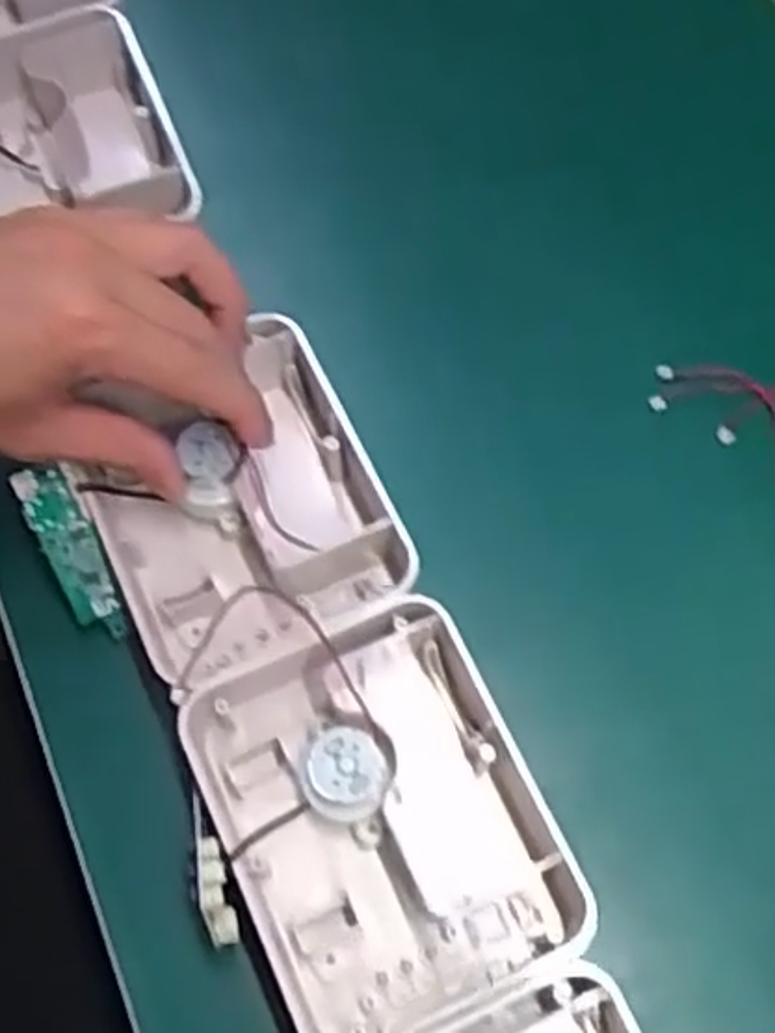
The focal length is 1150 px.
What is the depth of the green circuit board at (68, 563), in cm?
42.8
